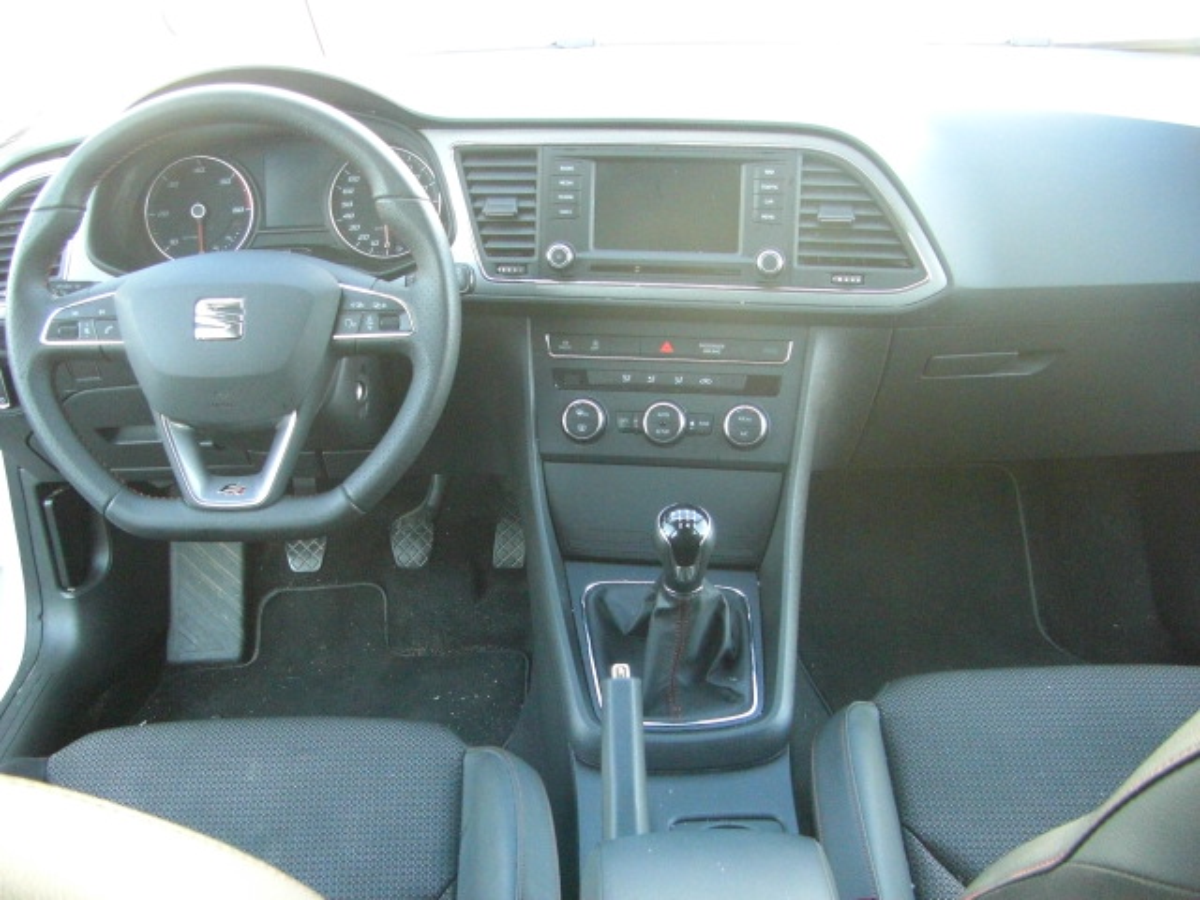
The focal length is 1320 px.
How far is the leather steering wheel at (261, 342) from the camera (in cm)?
109.7
